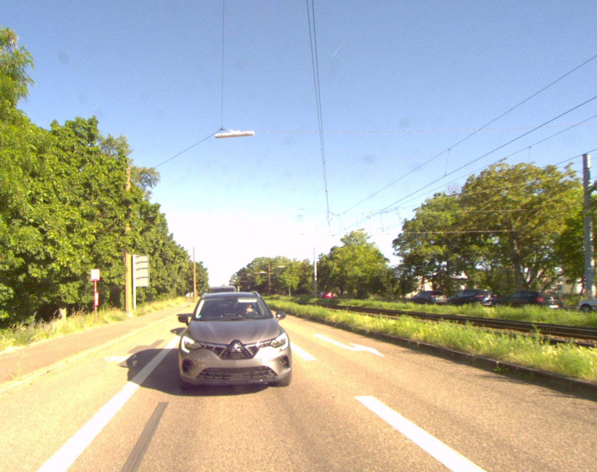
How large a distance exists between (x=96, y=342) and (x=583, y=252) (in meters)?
37.2

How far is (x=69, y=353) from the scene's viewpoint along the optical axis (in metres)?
9.09

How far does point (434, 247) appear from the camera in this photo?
157 feet

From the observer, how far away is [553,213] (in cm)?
3622

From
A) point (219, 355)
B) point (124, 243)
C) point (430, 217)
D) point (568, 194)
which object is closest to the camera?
point (219, 355)

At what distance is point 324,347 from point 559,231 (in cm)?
4105

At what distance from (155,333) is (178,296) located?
184 ft

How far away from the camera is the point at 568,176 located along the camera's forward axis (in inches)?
1501

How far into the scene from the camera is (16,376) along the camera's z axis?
6283mm

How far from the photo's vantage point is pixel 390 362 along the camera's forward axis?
28.1ft

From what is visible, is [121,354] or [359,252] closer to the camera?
[121,354]

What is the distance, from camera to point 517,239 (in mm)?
37672

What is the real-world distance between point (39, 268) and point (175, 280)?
117ft

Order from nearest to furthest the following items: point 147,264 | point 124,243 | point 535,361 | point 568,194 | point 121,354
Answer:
point 535,361 → point 121,354 → point 124,243 → point 147,264 → point 568,194

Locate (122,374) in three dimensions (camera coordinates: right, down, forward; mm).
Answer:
(-3776, 2939, 6983)

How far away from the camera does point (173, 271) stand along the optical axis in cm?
4475

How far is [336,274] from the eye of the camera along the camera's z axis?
8163 cm

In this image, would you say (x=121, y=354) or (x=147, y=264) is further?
(x=147, y=264)

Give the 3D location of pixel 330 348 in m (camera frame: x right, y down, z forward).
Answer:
(0.86, 3.25, 10.55)

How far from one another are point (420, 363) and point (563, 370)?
8.63 feet

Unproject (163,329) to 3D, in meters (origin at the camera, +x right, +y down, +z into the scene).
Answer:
(-6.63, 4.55, 16.75)

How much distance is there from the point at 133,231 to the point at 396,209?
1842 centimetres

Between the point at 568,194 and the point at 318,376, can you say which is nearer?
the point at 318,376
